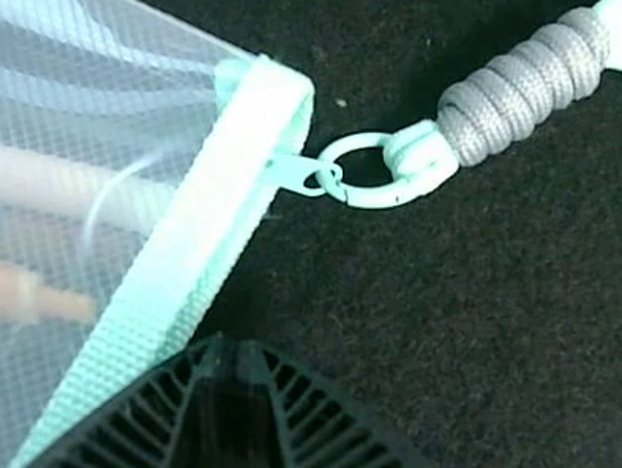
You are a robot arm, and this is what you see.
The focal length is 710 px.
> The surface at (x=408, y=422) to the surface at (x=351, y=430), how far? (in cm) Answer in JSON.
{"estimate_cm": 6.3}
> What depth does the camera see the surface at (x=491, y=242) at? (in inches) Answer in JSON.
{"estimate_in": 6.8}
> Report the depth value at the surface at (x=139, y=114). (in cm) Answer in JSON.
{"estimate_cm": 16.0}
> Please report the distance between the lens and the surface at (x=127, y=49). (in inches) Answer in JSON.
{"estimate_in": 6.3}
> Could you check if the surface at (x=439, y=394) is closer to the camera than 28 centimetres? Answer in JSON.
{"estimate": true}
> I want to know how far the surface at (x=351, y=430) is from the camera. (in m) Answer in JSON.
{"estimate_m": 0.105}
